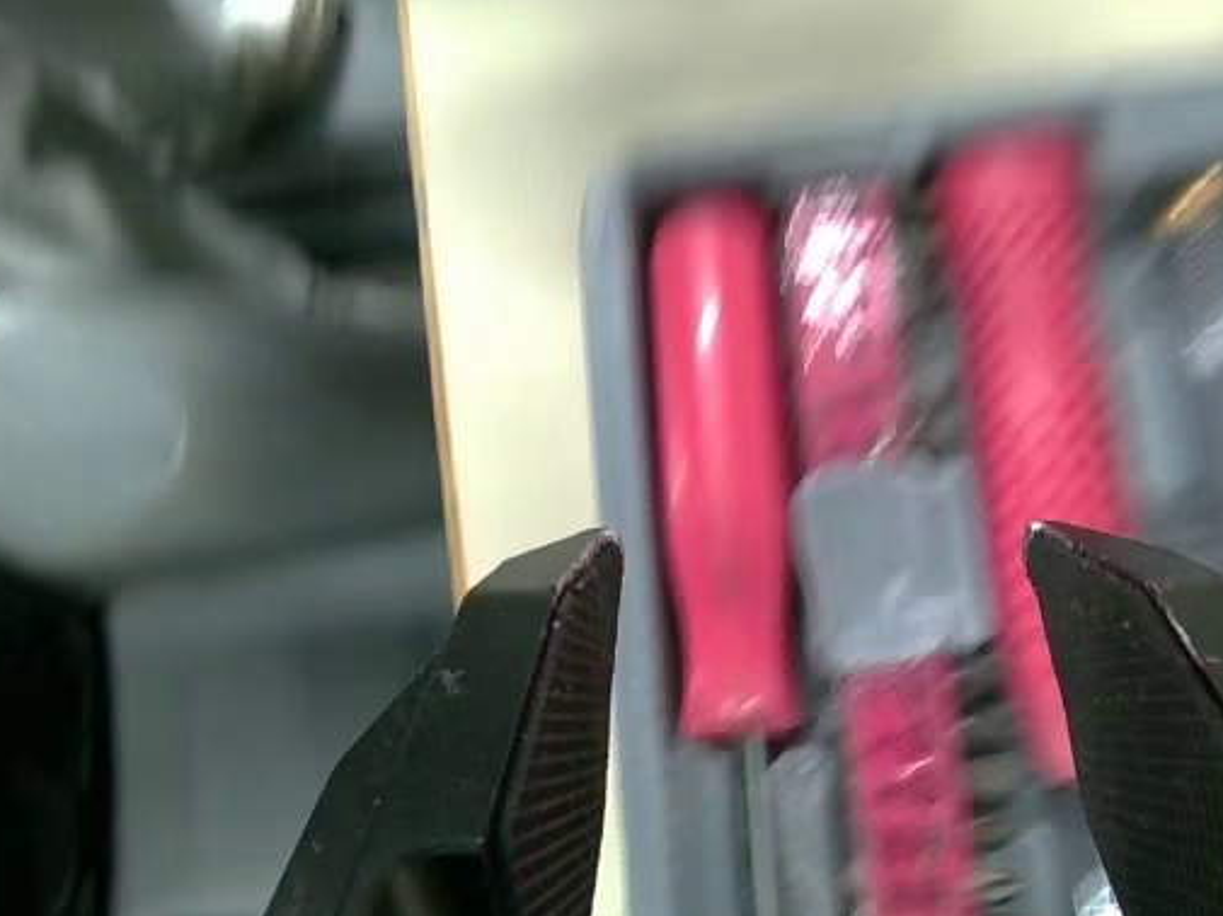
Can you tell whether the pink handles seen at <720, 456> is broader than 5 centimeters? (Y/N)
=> N
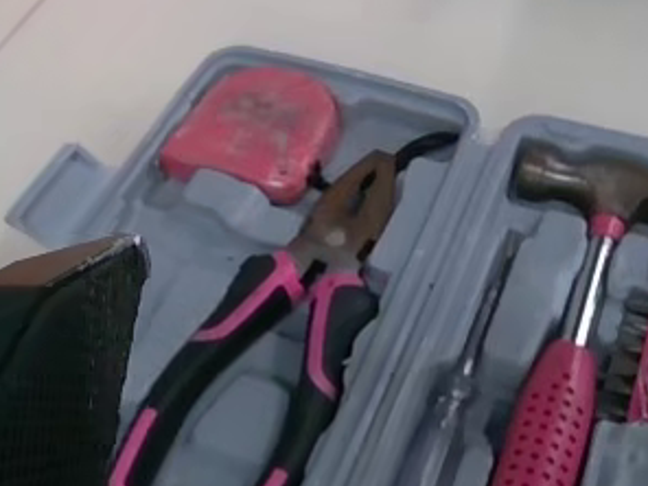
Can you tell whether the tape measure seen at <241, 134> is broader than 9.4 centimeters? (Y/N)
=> N
